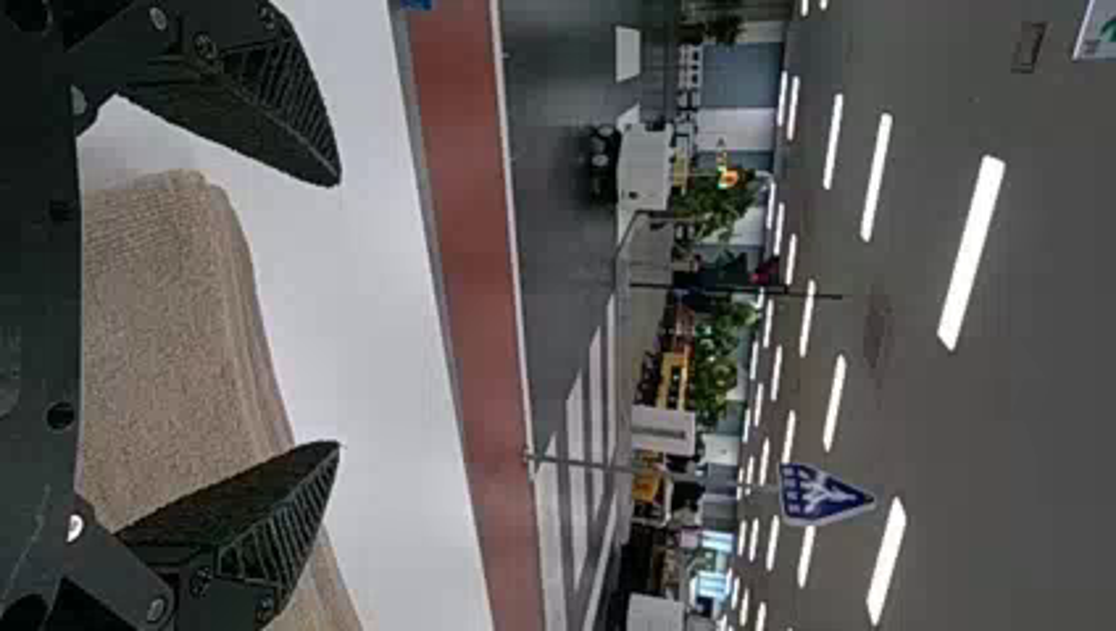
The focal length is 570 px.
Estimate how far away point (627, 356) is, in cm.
783.7
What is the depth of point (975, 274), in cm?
356.4
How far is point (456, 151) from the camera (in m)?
2.456
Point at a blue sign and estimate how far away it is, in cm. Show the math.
Position in the image: (822, 500)
Edge pixels: (780, 494), (869, 494)
Size in pixels = 869 - 780 = 89 px
Real size ≈ 46.6 cm
Distance = focal length * real size / size in pixels = 570 * 46.6 / 89 = 298.4 cm
